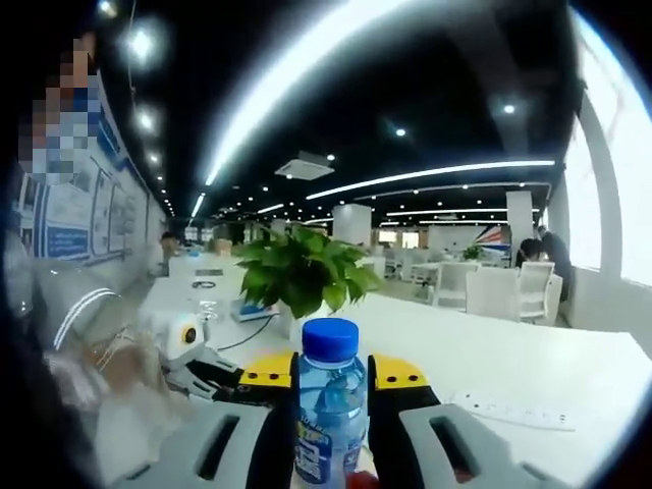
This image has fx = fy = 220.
Depth-wise, the bottle at [328, 413] or the potted plant at [301, 275]: which comes first? Tell me briefly.
The bottle, it seems.
What is the Euclidean distance between the potted plant at [301, 275] and the bottle at [328, 413]? Tell me briefly.
Just about 15.1 in.
How far is the spot at [324, 136] from me, looking through this camera? Tell me briefly.
It's 118.5 in away.
Can you tell how far the spot at [346, 78] is from the camera? Tell me briefly.
It's about 71.2 in away.
How much further from the camera does the spot at [489, 307] appear to be than the spot at [325, 375]? Tell me briefly.
About 36.8 in.
Camera-wise, the spot at [258, 264] or the spot at [295, 122], which is closer? Tell me briefly.
The spot at [258, 264].
From where this photo was taken, how far away is the spot at [368, 296]? Tell me briefly.
Maybe 45.1 in.
Find the real distance, not the image one, between the spot at [324, 136] and the spot at [489, 307]. Tell me briefly.
roughly 122.2 in
